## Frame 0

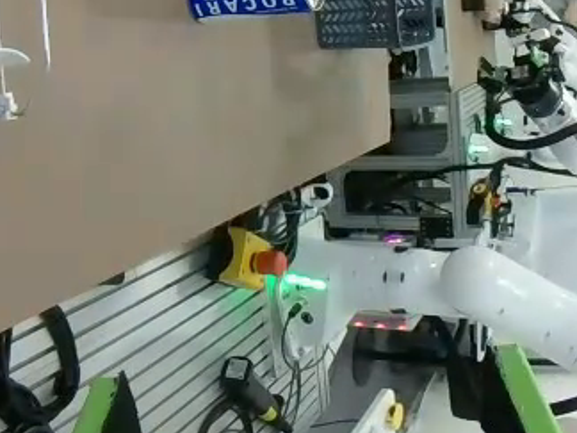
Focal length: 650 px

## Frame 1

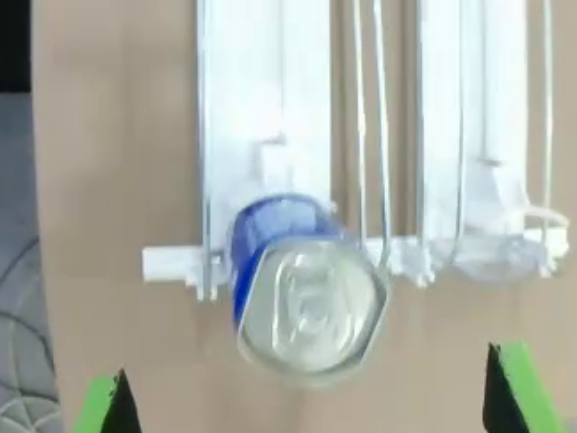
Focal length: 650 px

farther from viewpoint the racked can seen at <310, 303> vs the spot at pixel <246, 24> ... the spot at pixel <246, 24>
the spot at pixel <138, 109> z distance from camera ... 0.332 m
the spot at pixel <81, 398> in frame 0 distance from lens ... 0.704 m
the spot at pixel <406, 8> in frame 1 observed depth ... 0.338 m
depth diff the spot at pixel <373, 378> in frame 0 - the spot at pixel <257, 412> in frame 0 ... 2.795 m
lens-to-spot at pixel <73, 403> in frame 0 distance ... 0.691 m
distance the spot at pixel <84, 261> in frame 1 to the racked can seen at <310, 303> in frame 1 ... 0.176 m
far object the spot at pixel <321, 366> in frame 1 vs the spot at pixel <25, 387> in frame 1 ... the spot at pixel <25, 387> in frame 1
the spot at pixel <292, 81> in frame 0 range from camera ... 0.847 m
